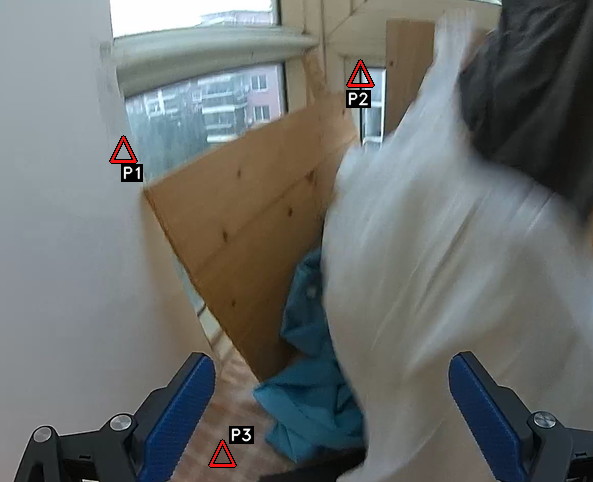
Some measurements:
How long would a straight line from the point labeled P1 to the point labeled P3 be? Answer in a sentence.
A straight line from the point labeled P1 to the point labeled P3 would be 31.2 centimeters long.
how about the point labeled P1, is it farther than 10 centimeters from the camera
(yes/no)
Yes
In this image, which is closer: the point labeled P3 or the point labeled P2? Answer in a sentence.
Of the point labeled P3 and the point labeled P2, the one in front from the camera's view is the point labeled P3.
